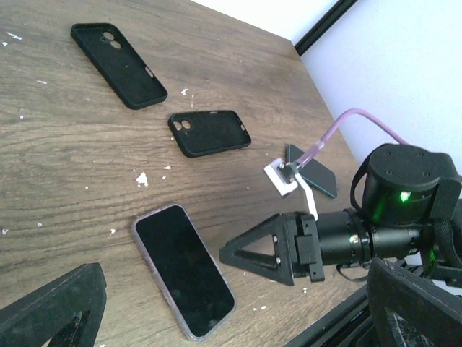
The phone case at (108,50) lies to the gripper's left.
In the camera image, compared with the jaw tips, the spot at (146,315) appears lower.
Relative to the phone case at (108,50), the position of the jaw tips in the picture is lower.
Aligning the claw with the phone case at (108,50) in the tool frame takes 190 millimetres left and 66 millimetres up.
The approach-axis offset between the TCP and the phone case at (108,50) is 391 millimetres.
